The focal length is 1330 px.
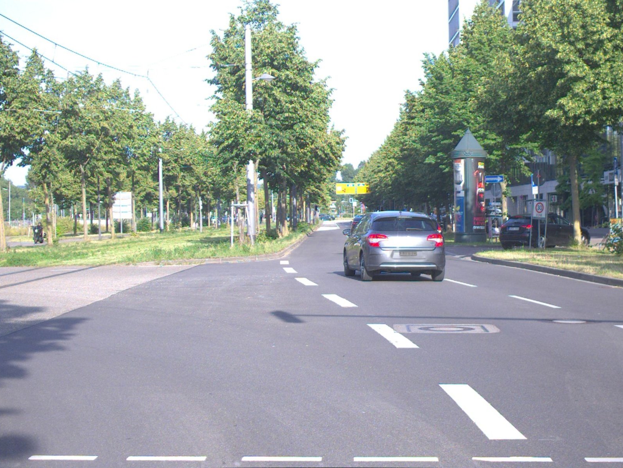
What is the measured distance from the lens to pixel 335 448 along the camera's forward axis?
8557mm

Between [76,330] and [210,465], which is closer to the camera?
[210,465]

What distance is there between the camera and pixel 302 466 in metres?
8.01

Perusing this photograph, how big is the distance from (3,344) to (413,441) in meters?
7.41

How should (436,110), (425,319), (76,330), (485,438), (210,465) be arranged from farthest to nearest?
(436,110)
(425,319)
(76,330)
(485,438)
(210,465)

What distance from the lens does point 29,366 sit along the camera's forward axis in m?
12.7

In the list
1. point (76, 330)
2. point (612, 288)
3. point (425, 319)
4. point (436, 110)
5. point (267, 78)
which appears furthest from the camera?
point (436, 110)

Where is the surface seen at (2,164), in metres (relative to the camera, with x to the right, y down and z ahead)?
(-13.29, -2.98, 57.44)

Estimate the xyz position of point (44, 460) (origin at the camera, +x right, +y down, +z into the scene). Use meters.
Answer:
(-1.65, 1.39, 8.24)

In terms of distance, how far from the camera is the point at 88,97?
69.1 metres

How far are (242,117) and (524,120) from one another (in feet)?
33.0

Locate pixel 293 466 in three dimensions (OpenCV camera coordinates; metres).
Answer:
(-0.11, 1.38, 8.02)

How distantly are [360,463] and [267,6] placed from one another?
52.0 meters

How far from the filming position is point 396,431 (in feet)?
30.3

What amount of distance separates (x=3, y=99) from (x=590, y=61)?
31.1 m

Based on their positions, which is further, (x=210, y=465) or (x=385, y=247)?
(x=385, y=247)

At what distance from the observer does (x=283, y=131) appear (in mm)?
57420

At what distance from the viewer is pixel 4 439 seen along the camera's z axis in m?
9.01

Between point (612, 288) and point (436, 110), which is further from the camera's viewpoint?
point (436, 110)

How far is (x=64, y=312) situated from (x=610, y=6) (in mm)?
21811

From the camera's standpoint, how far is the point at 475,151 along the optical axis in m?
62.4

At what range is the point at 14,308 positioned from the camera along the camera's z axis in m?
20.2

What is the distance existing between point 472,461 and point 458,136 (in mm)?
61427
